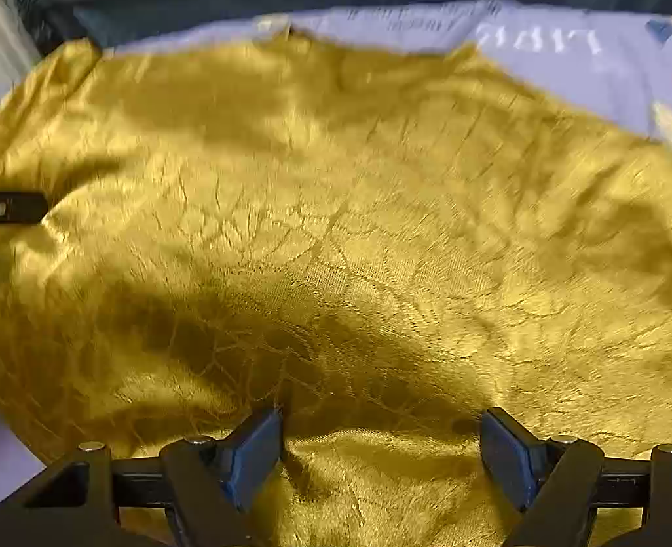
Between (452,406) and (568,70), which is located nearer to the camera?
(452,406)

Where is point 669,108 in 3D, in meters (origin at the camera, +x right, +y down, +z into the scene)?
(0.215, -0.113, 0.256)

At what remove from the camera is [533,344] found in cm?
15.3

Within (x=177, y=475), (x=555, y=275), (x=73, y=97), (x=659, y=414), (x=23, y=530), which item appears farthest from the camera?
(x=73, y=97)

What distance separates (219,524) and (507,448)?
7.0 centimetres

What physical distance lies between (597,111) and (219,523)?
0.995 feet

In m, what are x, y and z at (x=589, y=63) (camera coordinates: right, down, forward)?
(0.177, -0.154, 0.296)

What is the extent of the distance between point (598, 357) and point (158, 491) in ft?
0.453

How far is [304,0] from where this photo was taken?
78.4 centimetres

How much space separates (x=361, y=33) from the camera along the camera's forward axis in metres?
0.364

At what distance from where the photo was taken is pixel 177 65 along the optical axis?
0.266 m

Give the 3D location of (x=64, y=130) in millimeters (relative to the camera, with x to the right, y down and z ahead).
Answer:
(-156, -82, 241)

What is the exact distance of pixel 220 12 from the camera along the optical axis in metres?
0.876

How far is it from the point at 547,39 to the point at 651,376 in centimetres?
28.8

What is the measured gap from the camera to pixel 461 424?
0.477 ft

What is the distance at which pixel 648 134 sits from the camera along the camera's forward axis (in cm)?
24.6

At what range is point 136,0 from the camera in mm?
915

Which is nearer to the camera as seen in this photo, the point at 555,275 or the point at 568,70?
the point at 555,275

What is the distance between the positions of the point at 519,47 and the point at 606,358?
0.264m

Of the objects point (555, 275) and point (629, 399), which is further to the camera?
point (555, 275)

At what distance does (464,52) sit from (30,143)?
10.41 inches

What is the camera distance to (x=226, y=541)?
60 millimetres

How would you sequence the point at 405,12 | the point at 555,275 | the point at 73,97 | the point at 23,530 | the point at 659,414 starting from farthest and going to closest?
the point at 405,12, the point at 73,97, the point at 555,275, the point at 659,414, the point at 23,530
